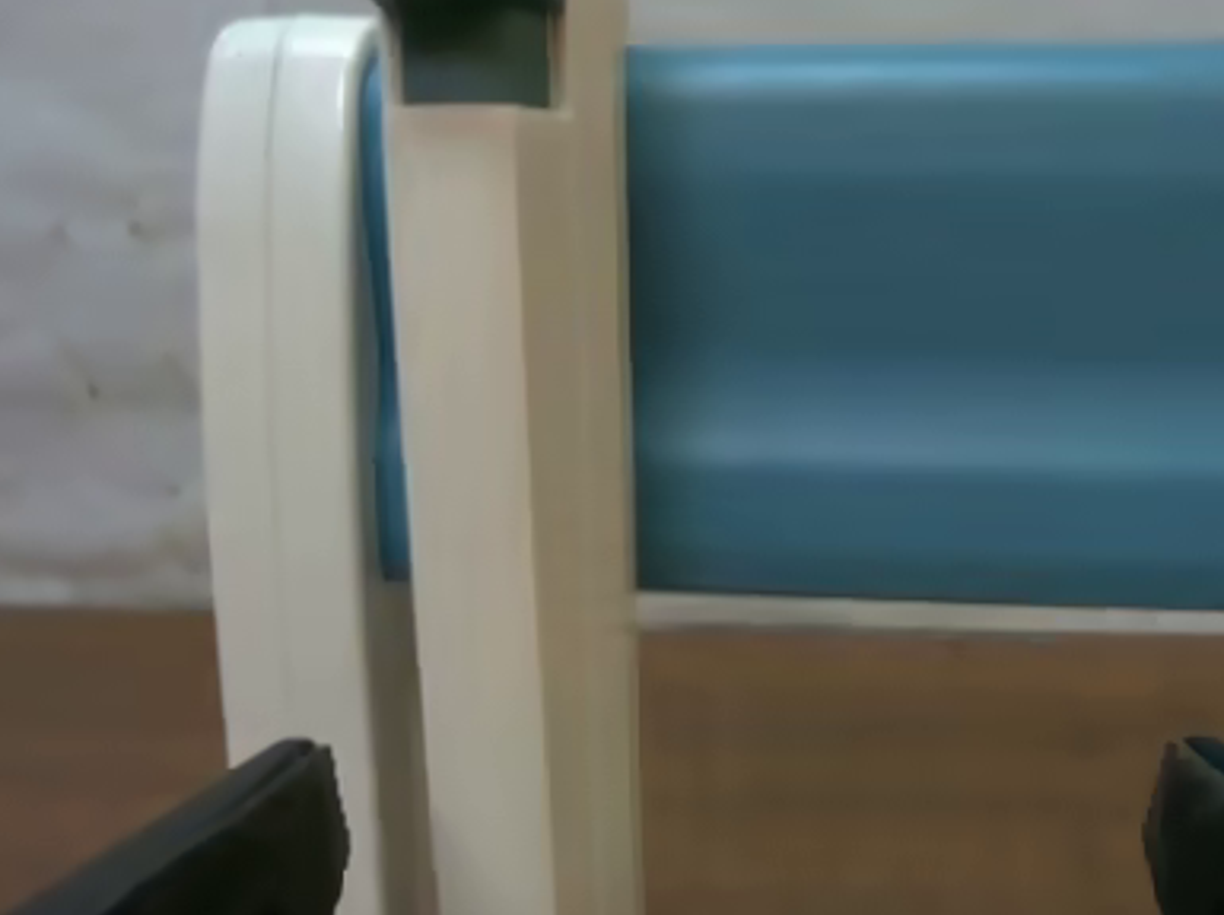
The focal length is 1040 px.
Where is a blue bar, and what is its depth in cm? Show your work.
Location: (1165, 332)
Edge pixels: (1198, 46), (1198, 608)
Apparent size = 608 - 46 = 562 px
Physical size: about 7.1 cm
Depth = focal length * physical size / apparent size = 1040 * 7.1 / 562 = 13.1 cm
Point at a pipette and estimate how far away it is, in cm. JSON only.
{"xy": [500, 494], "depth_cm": 12.3}
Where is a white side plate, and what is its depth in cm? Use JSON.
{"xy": [278, 494], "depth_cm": 14.1}
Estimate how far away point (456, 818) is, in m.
0.131
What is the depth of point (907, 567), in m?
0.140
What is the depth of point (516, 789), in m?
0.129
